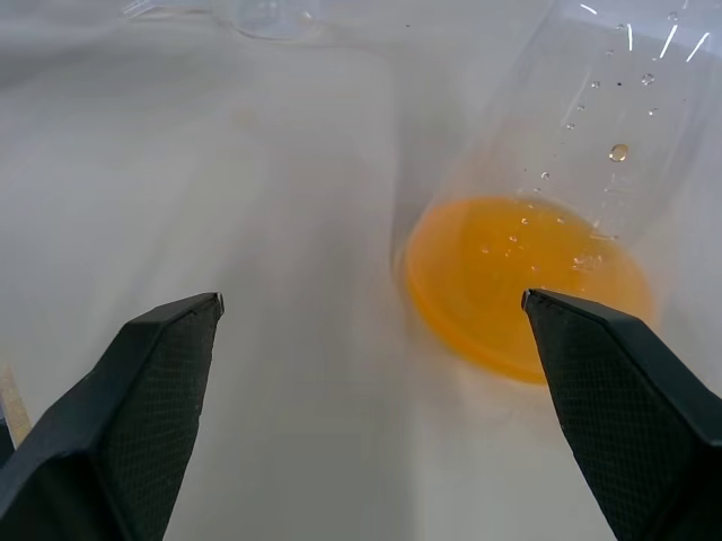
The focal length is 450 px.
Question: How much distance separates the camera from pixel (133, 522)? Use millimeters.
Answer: 61

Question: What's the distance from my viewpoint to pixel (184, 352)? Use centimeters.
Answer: 7.9

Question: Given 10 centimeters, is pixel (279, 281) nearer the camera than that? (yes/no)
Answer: No

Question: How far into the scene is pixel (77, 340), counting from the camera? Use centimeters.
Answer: 15.7

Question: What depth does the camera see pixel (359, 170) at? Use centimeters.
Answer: 24.0

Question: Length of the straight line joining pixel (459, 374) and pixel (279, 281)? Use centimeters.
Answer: 8.1

